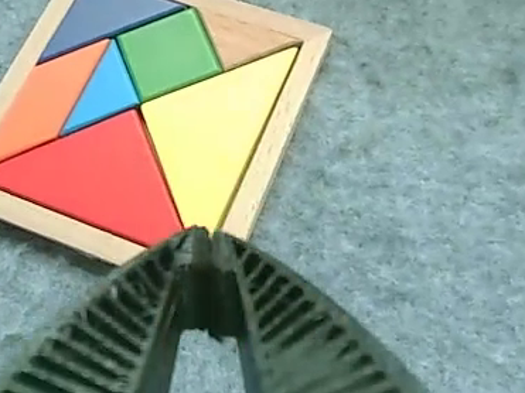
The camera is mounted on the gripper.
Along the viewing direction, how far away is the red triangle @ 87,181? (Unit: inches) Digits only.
9.7
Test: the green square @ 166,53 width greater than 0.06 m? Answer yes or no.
no
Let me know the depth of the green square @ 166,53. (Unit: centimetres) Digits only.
26.5
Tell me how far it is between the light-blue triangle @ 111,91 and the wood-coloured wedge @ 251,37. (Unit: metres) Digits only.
0.062
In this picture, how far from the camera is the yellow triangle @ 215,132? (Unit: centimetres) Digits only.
25.0
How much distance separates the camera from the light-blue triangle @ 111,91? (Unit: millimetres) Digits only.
261
